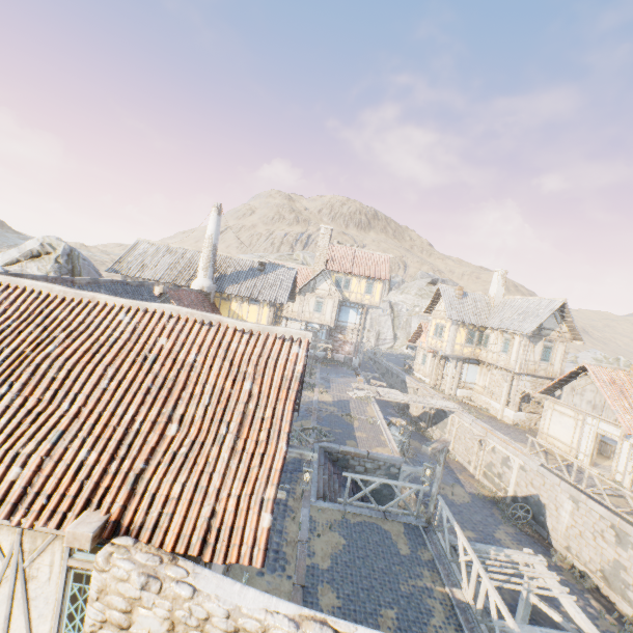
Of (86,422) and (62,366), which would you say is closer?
(86,422)

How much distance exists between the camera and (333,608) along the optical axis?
7.62m

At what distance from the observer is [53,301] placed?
24.8 ft

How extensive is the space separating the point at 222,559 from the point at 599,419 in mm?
22560

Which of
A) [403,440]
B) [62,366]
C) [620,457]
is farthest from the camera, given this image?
[403,440]

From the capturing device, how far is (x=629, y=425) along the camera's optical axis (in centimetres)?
1676

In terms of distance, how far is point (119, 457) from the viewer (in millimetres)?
5555

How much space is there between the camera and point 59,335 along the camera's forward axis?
697 centimetres

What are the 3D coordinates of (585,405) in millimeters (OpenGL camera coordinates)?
(16138, -5323, -19605)

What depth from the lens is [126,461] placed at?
556 centimetres

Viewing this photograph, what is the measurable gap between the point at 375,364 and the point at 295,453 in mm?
38247

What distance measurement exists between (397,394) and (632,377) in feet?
47.2

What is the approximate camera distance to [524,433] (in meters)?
23.5

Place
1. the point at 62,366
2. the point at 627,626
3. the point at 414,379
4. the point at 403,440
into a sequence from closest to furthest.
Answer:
the point at 62,366
the point at 627,626
the point at 403,440
the point at 414,379

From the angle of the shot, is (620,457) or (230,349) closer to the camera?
(230,349)

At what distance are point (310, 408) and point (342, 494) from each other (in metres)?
7.23

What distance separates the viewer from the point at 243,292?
82.1 ft

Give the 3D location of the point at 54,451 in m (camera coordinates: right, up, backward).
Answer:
(-4.28, -2.22, -5.54)

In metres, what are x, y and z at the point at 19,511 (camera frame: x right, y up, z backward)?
(-4.36, -2.86, -4.99)

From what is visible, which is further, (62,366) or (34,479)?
(62,366)

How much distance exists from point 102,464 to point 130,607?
79.9 inches

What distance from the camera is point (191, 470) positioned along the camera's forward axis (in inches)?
218

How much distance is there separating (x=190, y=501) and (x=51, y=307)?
5.38m
